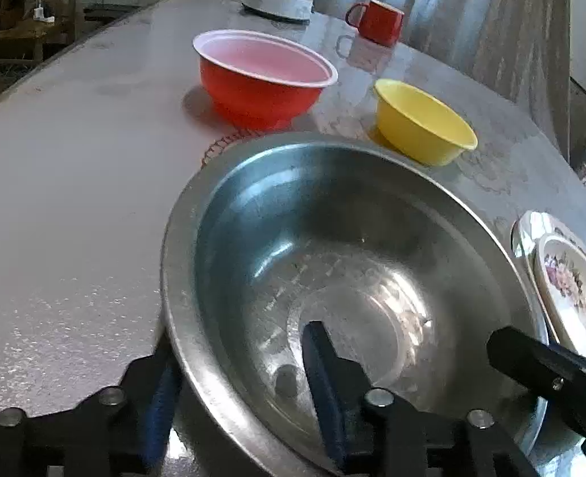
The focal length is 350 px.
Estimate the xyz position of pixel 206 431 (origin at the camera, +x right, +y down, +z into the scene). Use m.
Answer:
(-0.031, 0.075, 0.118)

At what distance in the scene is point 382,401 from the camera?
0.250 feet

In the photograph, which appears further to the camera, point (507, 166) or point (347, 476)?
point (507, 166)

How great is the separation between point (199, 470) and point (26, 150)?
216mm

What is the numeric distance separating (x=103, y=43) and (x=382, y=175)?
1.140 ft

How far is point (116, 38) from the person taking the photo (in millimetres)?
329

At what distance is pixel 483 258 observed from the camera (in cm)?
17.2

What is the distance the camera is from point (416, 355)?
0.169m

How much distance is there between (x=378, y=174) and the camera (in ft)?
0.607

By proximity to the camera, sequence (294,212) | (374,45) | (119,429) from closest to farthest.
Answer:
(119,429) < (294,212) < (374,45)

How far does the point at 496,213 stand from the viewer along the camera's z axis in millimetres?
310

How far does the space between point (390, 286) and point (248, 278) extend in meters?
0.082

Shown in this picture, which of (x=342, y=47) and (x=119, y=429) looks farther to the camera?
(x=342, y=47)

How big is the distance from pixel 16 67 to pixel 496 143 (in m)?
2.375

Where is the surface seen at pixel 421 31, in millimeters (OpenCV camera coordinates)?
(742, -1113, 1576)

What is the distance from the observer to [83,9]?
1.408 metres

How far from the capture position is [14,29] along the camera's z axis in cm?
120.1

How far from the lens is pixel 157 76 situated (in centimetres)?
28.3

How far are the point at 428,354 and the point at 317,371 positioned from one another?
101 mm

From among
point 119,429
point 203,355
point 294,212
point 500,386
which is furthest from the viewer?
point 294,212

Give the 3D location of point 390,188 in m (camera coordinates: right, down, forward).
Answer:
(0.055, -0.027, 0.188)

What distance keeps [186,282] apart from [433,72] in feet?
2.427

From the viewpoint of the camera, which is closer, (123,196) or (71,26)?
(123,196)
